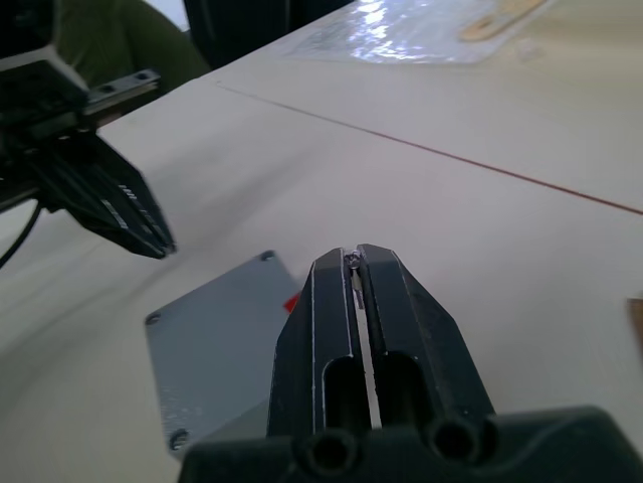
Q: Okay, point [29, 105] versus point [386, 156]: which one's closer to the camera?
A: point [29, 105]
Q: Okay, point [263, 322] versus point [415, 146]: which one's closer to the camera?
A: point [263, 322]
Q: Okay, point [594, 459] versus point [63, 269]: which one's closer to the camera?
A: point [594, 459]
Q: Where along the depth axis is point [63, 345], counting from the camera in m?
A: 0.250 metres
